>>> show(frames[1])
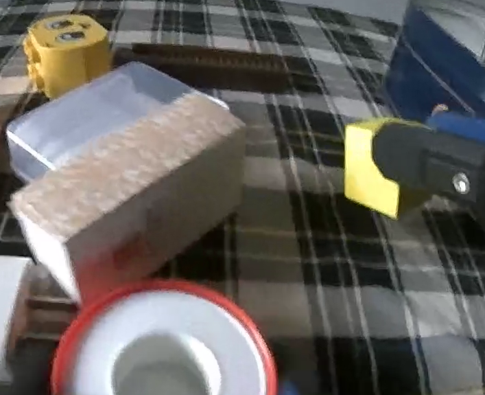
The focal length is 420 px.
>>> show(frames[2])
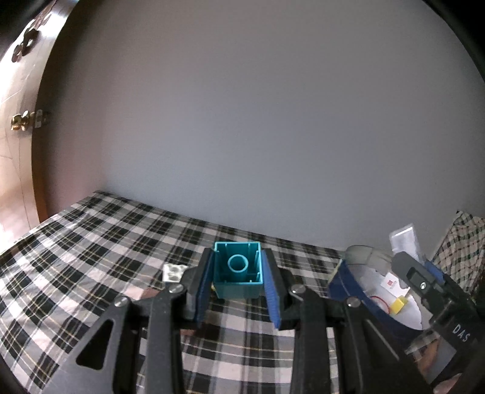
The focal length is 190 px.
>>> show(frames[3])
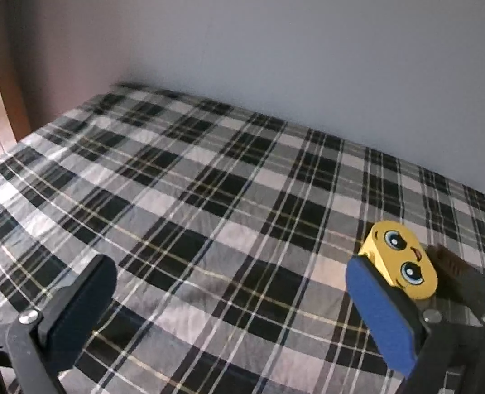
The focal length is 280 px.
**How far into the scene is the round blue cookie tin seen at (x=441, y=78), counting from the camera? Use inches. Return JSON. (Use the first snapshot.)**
{"value_in": 7.8}

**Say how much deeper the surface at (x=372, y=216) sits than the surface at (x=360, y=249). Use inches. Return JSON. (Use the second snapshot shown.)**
{"value_in": 2.3}

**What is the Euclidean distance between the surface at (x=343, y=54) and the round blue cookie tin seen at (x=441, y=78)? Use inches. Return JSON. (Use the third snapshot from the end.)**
{"value_in": 4.9}

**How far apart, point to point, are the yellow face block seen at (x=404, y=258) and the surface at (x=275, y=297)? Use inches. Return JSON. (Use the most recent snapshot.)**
{"value_in": 3.2}

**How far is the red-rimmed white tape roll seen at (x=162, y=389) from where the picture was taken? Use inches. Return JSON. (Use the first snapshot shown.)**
{"value_in": 4.0}

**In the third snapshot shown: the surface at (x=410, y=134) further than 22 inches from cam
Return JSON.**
{"value": false}

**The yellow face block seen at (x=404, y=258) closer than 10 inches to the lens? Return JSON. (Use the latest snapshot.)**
{"value": true}

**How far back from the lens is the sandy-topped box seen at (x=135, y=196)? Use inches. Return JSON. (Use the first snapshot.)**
{"value_in": 4.4}

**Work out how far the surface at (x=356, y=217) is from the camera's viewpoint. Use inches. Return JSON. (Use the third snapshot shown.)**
{"value_in": 8.3}

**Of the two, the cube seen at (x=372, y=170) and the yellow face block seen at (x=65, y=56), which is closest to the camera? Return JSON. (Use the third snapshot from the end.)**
{"value": "cube"}

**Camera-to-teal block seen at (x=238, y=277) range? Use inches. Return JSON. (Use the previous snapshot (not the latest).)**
{"value_in": 4.6}

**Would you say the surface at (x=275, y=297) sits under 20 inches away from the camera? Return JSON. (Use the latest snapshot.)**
{"value": true}

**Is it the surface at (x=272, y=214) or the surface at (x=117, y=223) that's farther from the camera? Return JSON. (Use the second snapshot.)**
{"value": "surface at (x=272, y=214)"}

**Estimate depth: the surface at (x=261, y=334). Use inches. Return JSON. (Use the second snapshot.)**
{"value_in": 7.6}

